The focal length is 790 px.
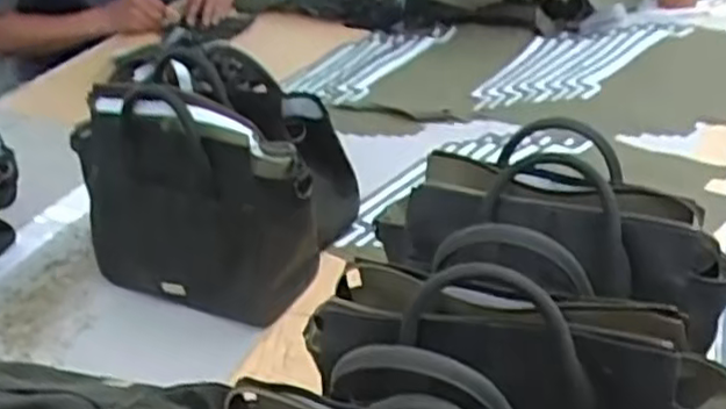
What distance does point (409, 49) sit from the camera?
52.05 inches

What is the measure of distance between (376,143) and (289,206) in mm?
413

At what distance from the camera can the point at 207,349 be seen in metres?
0.828

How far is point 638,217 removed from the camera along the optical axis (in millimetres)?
594

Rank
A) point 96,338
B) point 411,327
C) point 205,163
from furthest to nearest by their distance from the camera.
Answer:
point 96,338 → point 205,163 → point 411,327

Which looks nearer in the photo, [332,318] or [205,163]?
[332,318]

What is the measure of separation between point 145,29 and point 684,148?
949 millimetres

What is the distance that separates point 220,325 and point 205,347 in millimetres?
27

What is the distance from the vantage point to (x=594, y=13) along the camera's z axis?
1.406 m

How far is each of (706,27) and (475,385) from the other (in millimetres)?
1063

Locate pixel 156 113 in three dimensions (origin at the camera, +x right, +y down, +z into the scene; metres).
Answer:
(-0.198, -0.088, 0.767)

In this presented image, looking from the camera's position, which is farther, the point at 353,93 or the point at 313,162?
the point at 353,93

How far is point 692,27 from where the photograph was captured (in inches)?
50.37

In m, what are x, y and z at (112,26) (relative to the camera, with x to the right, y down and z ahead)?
(-0.447, -0.318, 1.426)

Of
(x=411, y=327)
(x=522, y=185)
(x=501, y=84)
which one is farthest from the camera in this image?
(x=501, y=84)

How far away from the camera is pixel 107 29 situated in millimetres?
1431

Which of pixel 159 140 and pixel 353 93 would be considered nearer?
pixel 159 140

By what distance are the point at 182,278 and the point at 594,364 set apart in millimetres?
479

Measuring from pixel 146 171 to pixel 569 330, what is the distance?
1.580 ft

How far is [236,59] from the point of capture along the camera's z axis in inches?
33.36

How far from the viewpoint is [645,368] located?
0.474 m

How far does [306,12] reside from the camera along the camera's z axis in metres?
1.474

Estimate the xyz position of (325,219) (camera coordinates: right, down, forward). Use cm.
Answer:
(-4.5, 1.7, 95.8)
